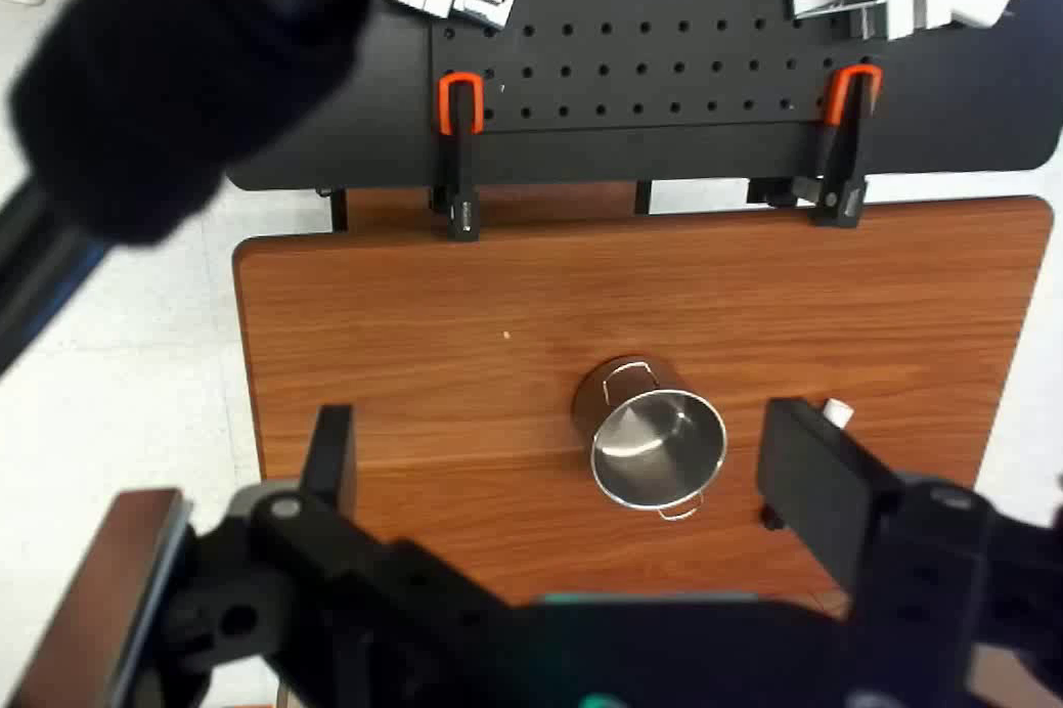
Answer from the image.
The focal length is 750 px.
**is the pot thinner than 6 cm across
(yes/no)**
no

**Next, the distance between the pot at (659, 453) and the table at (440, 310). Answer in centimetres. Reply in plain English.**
Estimated: 21.0 cm.

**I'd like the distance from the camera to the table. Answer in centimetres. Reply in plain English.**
That's 54.6 cm.

